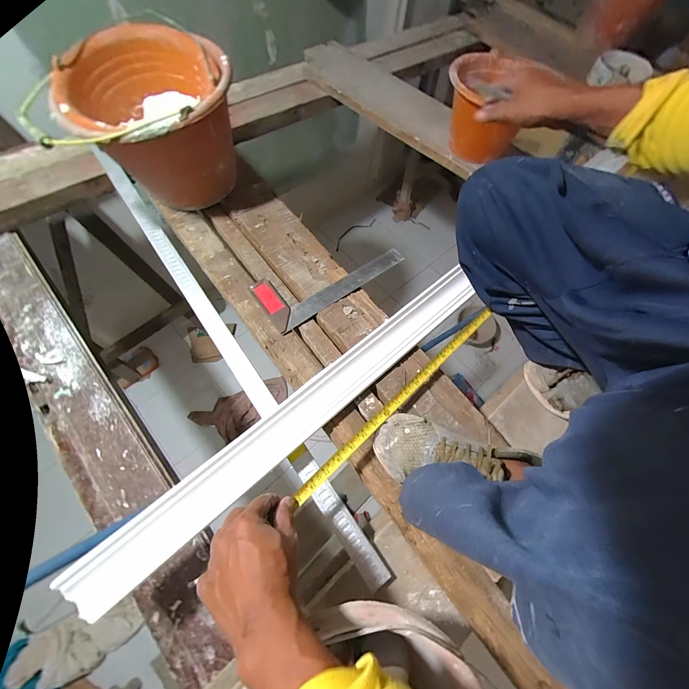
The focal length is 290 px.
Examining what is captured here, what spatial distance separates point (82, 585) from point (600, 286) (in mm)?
673

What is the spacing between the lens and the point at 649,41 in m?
1.226

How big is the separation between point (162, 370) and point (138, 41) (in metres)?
1.568

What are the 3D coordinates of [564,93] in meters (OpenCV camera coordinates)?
(0.309, -0.354, 0.415)

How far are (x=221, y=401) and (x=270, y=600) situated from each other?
60.97 inches

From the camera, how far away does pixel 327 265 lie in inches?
23.71

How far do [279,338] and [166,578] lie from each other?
421mm

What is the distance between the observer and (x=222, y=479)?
413 millimetres

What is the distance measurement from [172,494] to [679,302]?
22.10 inches

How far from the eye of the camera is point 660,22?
1182mm

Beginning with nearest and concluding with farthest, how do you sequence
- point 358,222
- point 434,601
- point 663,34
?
point 434,601 < point 663,34 < point 358,222

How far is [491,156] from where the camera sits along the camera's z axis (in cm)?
81.8

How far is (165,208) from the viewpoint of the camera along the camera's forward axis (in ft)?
2.116

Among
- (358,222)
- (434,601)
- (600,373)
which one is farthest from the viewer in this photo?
(358,222)

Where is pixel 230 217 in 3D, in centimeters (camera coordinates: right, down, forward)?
(-24.6, -27.4, 63.6)

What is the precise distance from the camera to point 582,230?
306mm

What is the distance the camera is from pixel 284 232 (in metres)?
0.624

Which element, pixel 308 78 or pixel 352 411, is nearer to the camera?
pixel 352 411

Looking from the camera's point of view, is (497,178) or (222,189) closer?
(497,178)

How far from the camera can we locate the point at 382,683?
196 mm

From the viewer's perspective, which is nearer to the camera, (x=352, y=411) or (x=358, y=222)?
(x=352, y=411)

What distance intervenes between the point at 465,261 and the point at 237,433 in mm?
1429

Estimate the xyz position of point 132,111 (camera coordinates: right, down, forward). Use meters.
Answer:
(-0.440, -0.484, 0.612)
